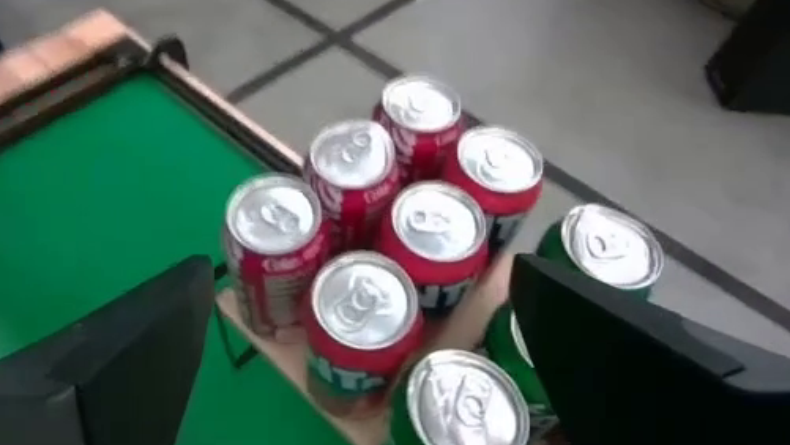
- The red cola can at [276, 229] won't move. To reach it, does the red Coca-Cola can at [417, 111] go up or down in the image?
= down
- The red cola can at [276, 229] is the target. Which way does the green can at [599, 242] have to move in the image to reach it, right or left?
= left
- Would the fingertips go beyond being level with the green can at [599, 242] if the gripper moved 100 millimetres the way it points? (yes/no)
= No.
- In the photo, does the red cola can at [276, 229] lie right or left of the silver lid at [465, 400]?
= left
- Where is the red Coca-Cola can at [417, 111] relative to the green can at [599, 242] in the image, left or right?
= left
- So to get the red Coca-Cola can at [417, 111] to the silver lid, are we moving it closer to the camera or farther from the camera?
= closer
